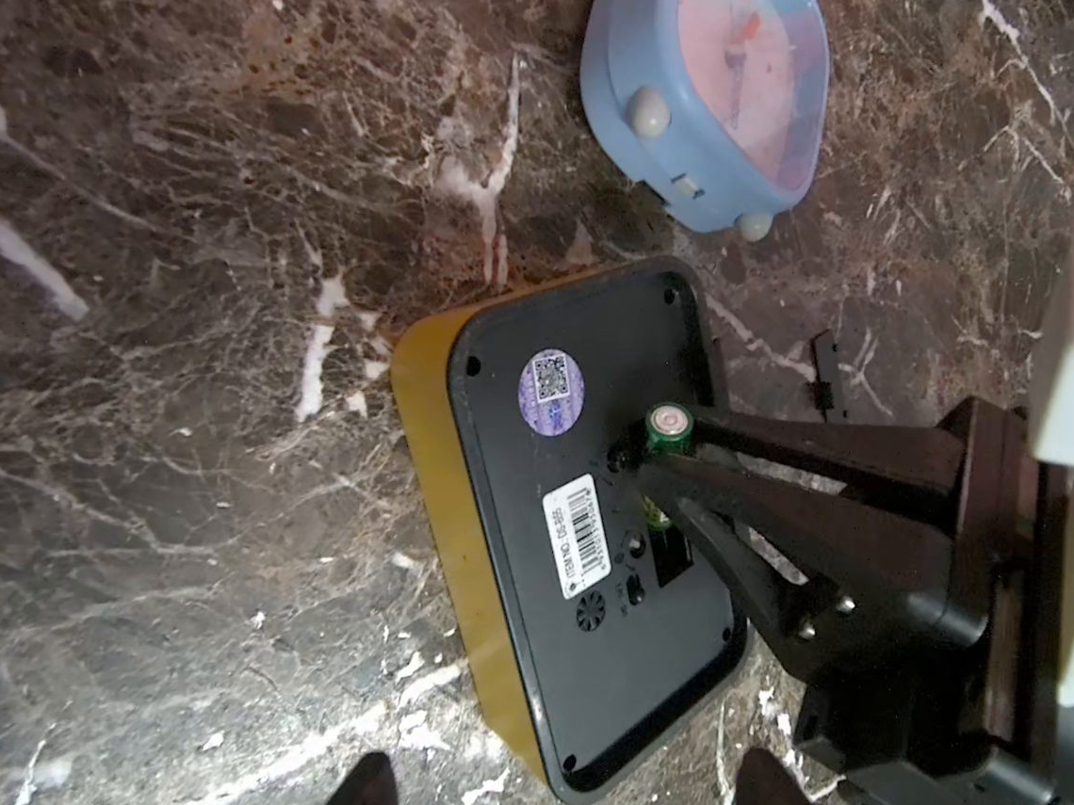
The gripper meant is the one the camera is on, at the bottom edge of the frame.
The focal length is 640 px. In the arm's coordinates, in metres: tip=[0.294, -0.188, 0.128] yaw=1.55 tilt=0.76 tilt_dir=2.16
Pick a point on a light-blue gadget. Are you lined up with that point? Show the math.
Light-blue gadget: at (706, 43)
Going straight down, the gripper lands at: (324, 591)
Gap right in the image ≈ 0.116 m
Gap up in the image ≈ 0.161 m
Image right, in the arm's axes = (cos(yaw), sin(yaw)) = (cos(1.55), sin(1.55)) = (0.021, 1.000)
Image up, in the arm's axes = (-sin(yaw), cos(yaw)) = (-1.000, 0.021)
Move = gap right × image right + gap up × image up = 0.116 × (0.021, 1.000) + 0.161 × (-1.000, 0.021) = (-0.159, 0.119) m
New position = tip + move = (0.294, -0.188) + (-0.159, 0.119) = (0.135, -0.069) m
Length of the move = √((-0.159)² + 0.119²) = 0.199 m
Lined up (within 0.02 m)? 0.199 ≥ 0.02, so no
